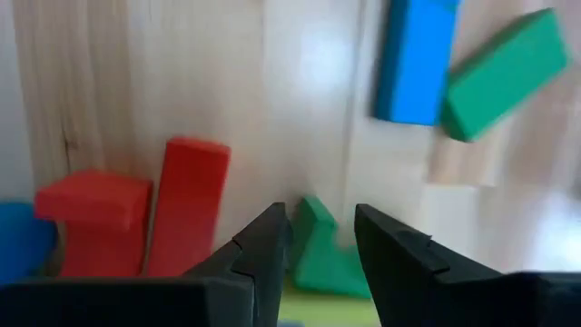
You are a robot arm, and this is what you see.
Once the picture is given a quarter turn to the left, is the blue bar at pixel (413, 59) positioned lower or higher than the green arch block at pixel (320, 252)?
higher
Which half, top or bottom, does the blue bar at pixel (413, 59) occupy after the frame is given a three-quarter turn clockwise?
top
In the camera image, which side of the red bar at pixel (186, 218), left or right, is the one nearer the gripper?
right
For someone standing opposite the camera and facing it, is the green arch block at pixel (320, 252) to their left or right of the red block at pixel (91, 218)?
left
Suppose a straight sweep across the picture passes the red bar at pixel (186, 218) and then the green bar at pixel (504, 59). Does it end on the right or left side?
right
If this photo were placed immediately to the right of another photo, would the green bar at pixel (504, 59) be closer to the join than to this photo's outer edge?
no
